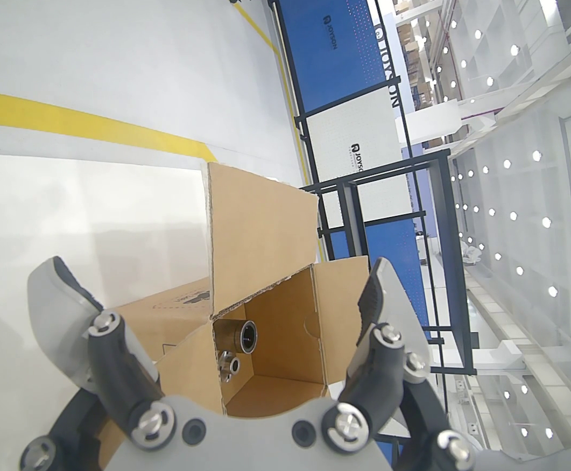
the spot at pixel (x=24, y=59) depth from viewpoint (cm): 70.7
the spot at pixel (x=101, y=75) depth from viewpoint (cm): 96.2
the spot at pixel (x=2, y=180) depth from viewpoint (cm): 19.3
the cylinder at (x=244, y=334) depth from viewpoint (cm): 38.6
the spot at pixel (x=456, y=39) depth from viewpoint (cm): 451.6
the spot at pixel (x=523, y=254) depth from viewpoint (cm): 438.4
